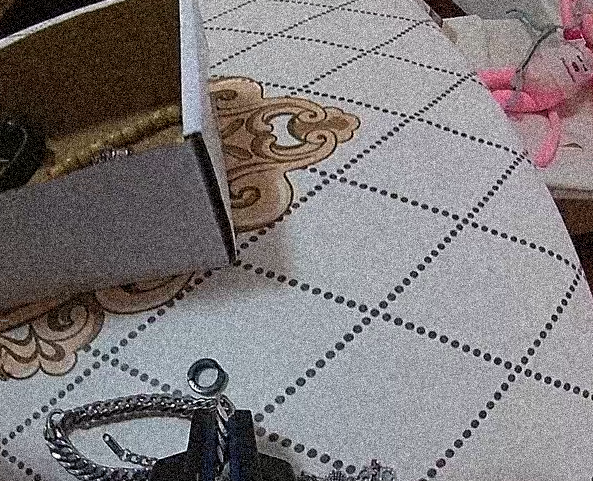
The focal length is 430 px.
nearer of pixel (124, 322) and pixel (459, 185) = pixel (124, 322)
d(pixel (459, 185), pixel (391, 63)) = 100 mm
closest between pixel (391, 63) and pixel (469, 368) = pixel (469, 368)
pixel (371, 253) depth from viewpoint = 171 mm
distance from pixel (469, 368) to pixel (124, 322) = 135 mm
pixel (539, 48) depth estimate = 586 mm
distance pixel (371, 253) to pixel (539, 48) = 670 mm
